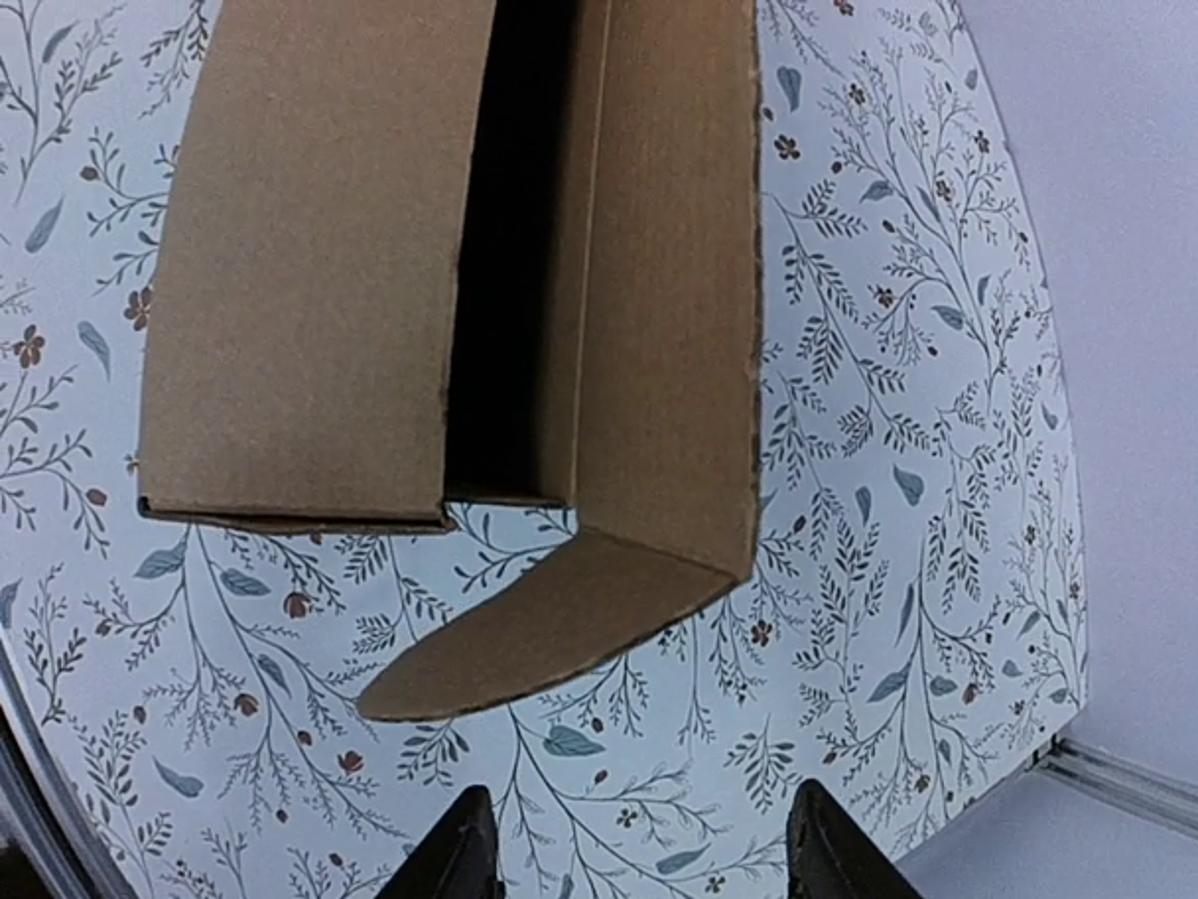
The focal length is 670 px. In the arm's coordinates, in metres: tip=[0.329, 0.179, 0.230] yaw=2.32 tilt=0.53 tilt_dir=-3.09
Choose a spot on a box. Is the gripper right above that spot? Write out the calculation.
Box: pixel (426, 166)
Going straight down, the gripper lands at: (466, 573)
Offset right in the image ≈ -0.027 m
Offset up in the image ≈ 0.109 m
Image right, in the arm's axes = (cos(yaw), sin(yaw)) = (cos(2.32), sin(2.32)) = (-0.681, 0.732)
Image up, in the arm's axes = (-sin(yaw), cos(yaw)) = (-0.732, -0.681)
Move = offset right × image right + offset up × image up = -0.027 × (-0.681, 0.732) + 0.109 × (-0.732, -0.681) = (-0.061, -0.094) m
Goal = tip + move = (0.329, 0.179) + (-0.061, -0.094) = (0.268, 0.085) m
Length of the move = √((-0.061)² + (-0.094)²) = 0.112 m
Lined up (within 0.02 m)? 0.112 ≥ 0.02, so no
